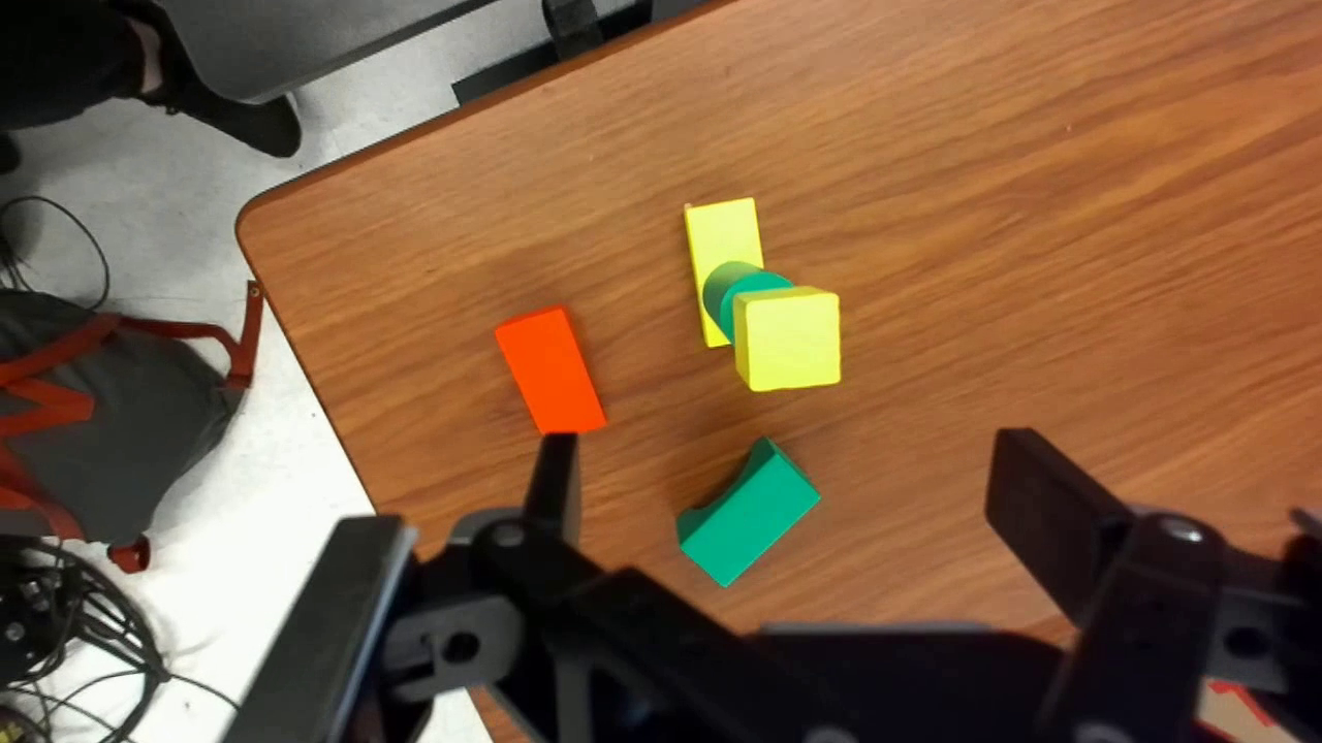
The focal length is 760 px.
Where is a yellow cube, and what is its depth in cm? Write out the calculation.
Location: (787, 318)
Edge pixels: (735, 340), (840, 337)
Size in pixels = √((840 - 735)² + (340 - 337)²) = 105 px
Real size ≈ 3.6 cm
Distance = focal length × real size / size in pixels = 760 × 3.6 / 105 = 26.1 cm
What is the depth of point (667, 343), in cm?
36.1
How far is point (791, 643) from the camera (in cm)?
9.4
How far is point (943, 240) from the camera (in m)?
0.35
